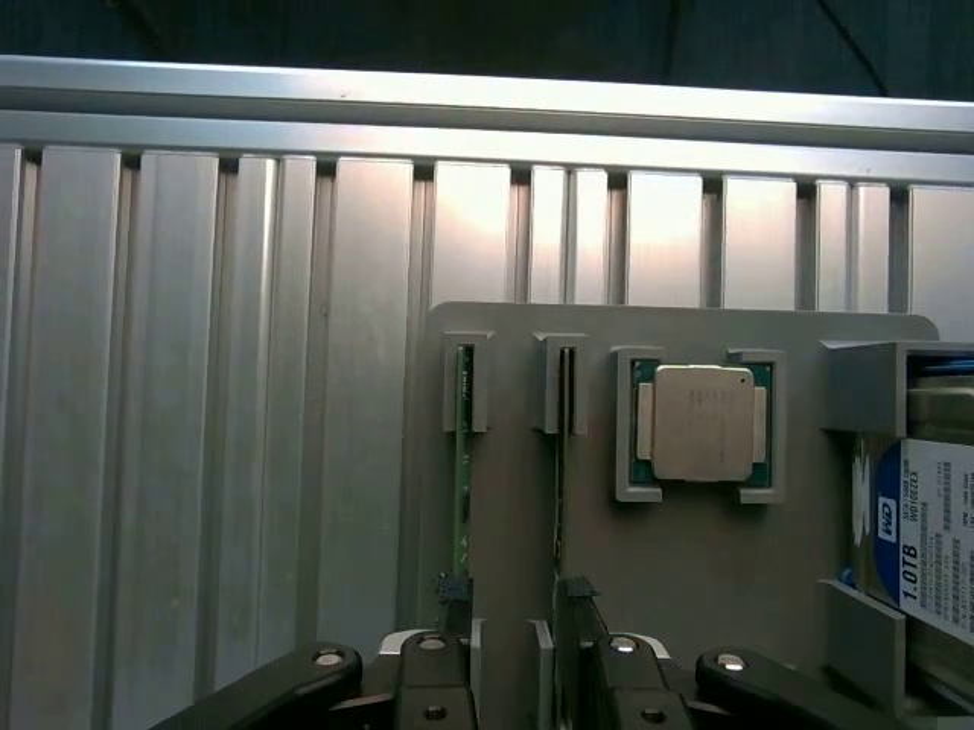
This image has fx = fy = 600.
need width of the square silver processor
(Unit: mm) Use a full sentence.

Width-wise, the square silver processor comes in at 40 mm.

